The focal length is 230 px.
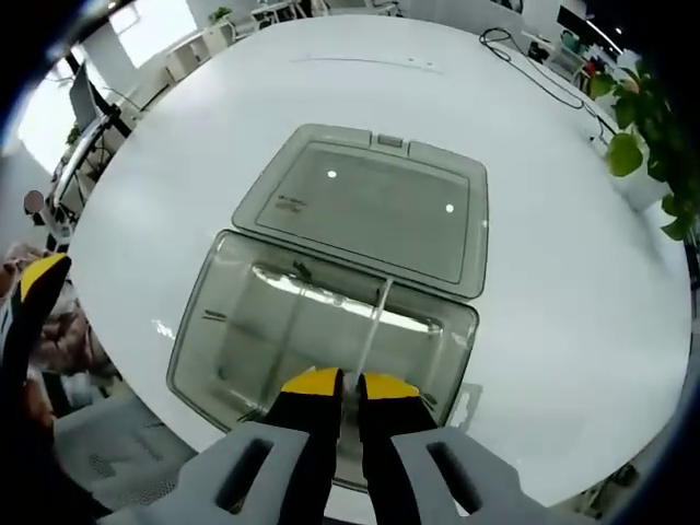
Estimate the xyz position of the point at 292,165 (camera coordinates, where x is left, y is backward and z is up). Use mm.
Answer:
(46, -166, 80)

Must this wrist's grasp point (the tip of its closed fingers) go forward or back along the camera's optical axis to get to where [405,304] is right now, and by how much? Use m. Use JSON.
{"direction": "forward", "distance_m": 0.022}

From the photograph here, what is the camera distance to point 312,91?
24.6 cm

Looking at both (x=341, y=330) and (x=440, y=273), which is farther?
(x=341, y=330)

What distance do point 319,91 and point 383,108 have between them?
0.10 m

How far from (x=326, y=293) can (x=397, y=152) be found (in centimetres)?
12.1

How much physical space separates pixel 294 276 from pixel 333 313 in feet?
0.13

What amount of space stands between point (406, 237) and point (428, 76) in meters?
0.31

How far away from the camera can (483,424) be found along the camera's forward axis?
0.393 feet

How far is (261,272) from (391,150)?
0.14 m

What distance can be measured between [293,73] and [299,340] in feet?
1.30

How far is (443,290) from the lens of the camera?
0.378 feet

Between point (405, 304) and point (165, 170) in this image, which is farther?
point (165, 170)

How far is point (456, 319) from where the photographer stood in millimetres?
111

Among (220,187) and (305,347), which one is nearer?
(305,347)

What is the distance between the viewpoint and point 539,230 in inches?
6.39

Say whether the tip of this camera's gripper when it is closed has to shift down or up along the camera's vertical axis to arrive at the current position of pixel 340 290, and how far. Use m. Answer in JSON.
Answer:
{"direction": "up", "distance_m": 0.046}

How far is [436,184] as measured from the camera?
0.497ft

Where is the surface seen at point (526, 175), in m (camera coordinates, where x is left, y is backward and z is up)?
(-0.190, -0.182, 0.100)

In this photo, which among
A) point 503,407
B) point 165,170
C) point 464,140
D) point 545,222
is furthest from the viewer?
point 165,170

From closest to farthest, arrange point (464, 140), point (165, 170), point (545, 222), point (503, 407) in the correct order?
point (503, 407) < point (545, 222) < point (464, 140) < point (165, 170)

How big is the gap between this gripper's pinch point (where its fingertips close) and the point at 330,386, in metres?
0.04

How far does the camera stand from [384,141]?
165 millimetres

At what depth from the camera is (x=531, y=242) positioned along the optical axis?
6.29 inches

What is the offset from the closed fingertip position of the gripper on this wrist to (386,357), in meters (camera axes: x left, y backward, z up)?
(-0.019, -0.017, 0.003)

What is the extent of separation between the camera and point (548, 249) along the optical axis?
0.16 m

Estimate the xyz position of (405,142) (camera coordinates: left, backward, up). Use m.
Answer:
(-0.044, -0.163, 0.100)
